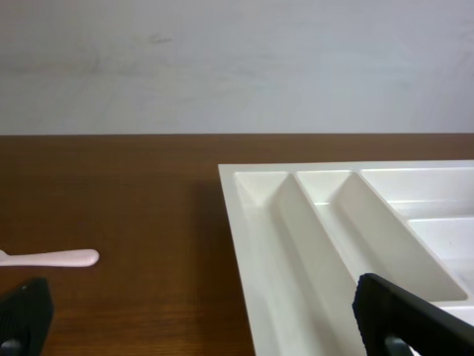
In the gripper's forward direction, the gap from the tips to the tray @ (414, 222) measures 0.21 m.
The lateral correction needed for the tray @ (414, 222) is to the right.
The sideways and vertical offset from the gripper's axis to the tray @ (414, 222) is 0.22 m to the right and 0.11 m down.
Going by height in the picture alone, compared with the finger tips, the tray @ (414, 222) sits higher.
